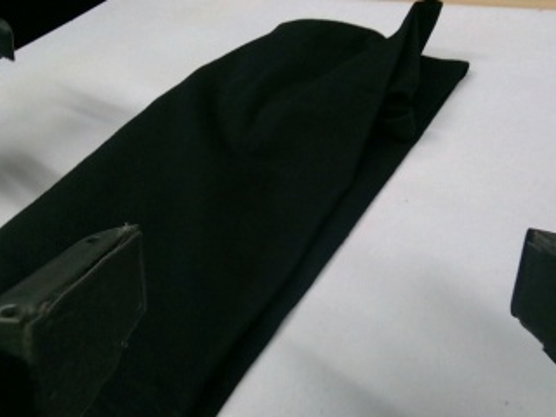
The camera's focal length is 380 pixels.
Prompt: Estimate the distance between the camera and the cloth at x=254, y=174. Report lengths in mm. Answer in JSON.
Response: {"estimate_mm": 246}

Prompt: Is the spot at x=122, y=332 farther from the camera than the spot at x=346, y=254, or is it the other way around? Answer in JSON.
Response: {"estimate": "spot at x=346, y=254"}

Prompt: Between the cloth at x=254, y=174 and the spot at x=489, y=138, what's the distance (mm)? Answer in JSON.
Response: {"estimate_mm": 146}

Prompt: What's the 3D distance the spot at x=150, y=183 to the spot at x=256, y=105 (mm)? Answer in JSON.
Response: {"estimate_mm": 92}

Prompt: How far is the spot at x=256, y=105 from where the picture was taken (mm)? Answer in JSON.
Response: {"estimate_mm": 272}

